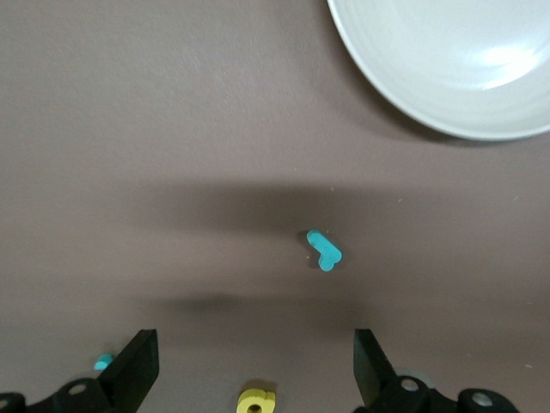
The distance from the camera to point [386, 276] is 0.22 m.
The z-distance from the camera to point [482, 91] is 0.19 m.
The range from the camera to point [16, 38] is 0.18 m.
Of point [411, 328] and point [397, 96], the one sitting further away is point [411, 328].
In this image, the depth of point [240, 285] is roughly 0.21 m.
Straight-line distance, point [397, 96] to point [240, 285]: 0.14 m.
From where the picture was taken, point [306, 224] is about 0.21 m away.
